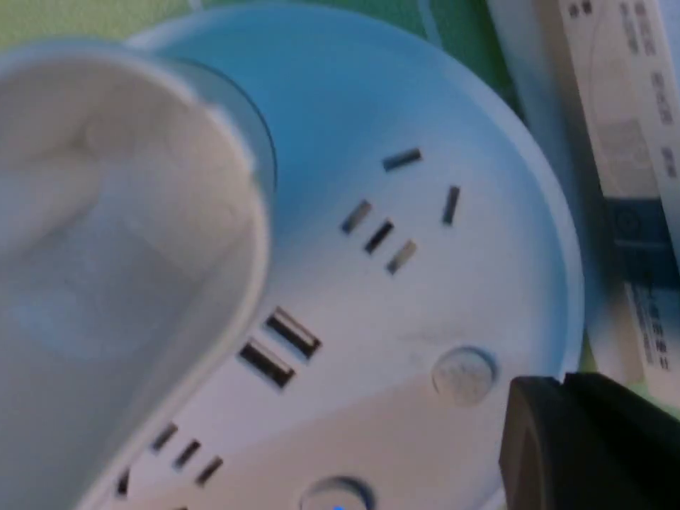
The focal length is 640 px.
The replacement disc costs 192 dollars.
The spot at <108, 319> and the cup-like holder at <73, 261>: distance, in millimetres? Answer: 13 millimetres or so.
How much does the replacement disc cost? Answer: The replacement disc costs 192 dollars.
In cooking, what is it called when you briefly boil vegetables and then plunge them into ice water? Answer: Blanching
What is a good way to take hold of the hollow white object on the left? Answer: Gently, by its rim
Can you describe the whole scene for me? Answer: A pale round disc with small rectangular slots and round raised parts lies on a green surface. A hollow white object with a curved rim is close to the camera on the left, and a pale item with printed markings is on the right. A dark shape pokes in at the bottom right corner.
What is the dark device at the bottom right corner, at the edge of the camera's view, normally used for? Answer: Picking up and holding things
